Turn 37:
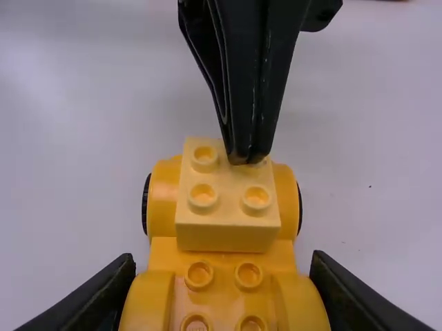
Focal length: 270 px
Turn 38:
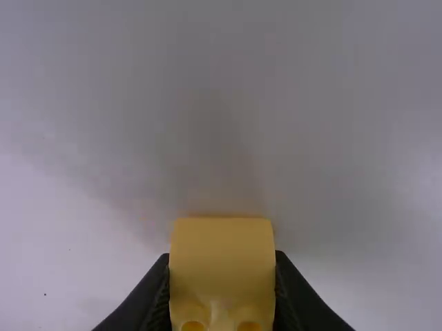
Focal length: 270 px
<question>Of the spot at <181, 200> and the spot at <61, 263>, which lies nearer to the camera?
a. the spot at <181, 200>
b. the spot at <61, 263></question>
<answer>a.</answer>
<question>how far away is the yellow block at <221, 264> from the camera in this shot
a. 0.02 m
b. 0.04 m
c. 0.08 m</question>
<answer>c.</answer>
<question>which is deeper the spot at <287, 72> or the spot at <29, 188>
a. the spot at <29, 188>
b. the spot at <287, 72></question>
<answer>a.</answer>
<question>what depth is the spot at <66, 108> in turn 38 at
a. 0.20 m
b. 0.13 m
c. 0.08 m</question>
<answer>c.</answer>
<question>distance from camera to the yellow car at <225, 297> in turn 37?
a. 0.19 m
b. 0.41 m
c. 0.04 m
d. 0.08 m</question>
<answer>d.</answer>
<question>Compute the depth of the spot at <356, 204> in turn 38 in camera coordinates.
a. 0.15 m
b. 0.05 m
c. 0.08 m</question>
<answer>c.</answer>
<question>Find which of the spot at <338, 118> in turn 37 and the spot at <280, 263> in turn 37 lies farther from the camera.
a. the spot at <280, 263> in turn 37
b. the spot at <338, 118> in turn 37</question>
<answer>b.</answer>
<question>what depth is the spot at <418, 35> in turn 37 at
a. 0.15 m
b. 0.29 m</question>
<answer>b.</answer>
